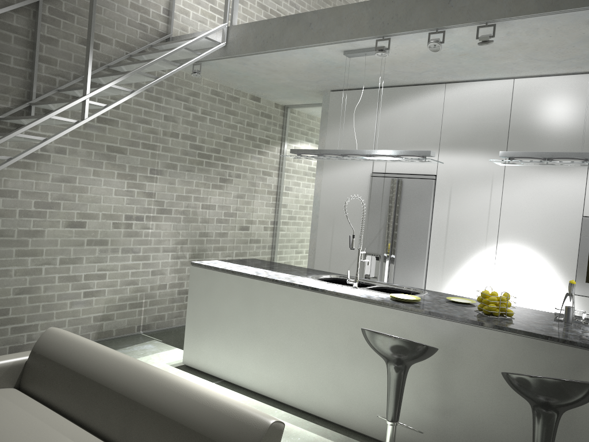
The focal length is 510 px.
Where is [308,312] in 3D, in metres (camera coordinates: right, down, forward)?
(0.11, 0.71, 3.93)

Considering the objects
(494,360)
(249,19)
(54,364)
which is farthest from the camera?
(249,19)

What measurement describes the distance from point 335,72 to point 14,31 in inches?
117

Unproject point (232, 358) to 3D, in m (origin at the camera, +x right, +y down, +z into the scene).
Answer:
(-0.54, 1.18, 4.39)

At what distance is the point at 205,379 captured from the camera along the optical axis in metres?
4.47

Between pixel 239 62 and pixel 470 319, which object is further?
pixel 239 62

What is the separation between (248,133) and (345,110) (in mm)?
1466

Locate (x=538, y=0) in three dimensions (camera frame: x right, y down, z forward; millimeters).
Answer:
(1618, -1462, 3381)

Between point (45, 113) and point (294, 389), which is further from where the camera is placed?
point (45, 113)

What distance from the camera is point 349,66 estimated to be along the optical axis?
5043 millimetres

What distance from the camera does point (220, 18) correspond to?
20.4 feet

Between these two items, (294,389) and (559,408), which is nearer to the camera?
(559,408)

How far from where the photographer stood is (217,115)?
20.8 feet

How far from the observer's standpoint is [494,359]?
3.10m

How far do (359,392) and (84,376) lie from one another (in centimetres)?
188

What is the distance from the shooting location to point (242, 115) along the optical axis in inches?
263

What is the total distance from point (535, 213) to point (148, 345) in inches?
159

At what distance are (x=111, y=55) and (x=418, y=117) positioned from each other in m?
3.22

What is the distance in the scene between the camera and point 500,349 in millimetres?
3084

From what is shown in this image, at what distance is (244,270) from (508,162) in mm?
2294

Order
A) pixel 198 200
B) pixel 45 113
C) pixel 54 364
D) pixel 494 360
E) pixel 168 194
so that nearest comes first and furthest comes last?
pixel 54 364 < pixel 494 360 < pixel 45 113 < pixel 168 194 < pixel 198 200

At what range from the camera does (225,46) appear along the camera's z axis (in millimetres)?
5106

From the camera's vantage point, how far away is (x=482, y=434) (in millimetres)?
3132
